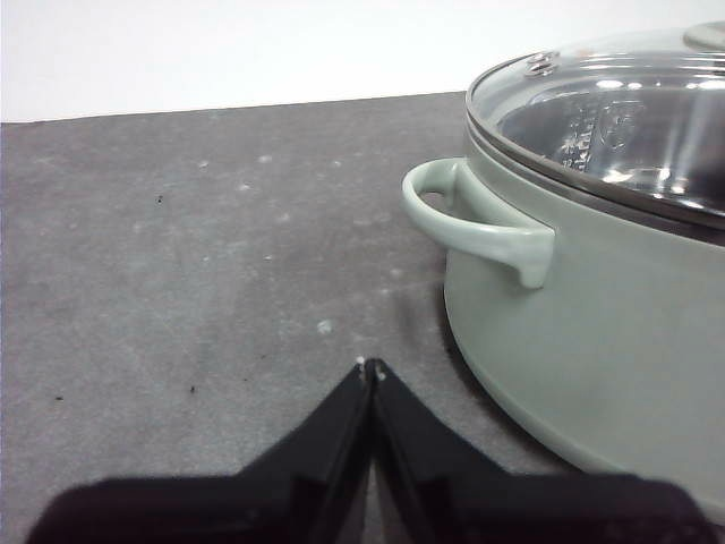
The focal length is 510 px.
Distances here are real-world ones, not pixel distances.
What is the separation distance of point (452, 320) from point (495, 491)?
0.753 feet

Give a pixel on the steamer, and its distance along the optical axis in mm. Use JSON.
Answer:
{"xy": [589, 319], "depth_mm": 185}

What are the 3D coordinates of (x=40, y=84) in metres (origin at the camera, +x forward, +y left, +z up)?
(0.690, 0.443, 0.252)

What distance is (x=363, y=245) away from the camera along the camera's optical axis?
1.341 feet

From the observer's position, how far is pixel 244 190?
0.503 metres

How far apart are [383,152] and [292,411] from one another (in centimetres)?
36.3

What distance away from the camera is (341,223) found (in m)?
0.440

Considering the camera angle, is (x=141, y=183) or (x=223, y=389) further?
(x=141, y=183)

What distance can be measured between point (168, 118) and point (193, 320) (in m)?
0.455

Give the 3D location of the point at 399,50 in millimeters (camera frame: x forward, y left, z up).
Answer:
(725, -40, 313)

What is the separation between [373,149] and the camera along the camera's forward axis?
1.897 ft

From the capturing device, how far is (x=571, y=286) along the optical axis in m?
0.185

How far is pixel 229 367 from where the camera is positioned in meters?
0.303

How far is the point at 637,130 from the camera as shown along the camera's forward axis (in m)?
0.326

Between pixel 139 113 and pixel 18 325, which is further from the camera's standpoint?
pixel 139 113

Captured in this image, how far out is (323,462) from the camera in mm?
82

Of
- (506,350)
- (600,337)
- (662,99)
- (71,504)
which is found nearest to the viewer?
(71,504)

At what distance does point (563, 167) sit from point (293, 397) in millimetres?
185
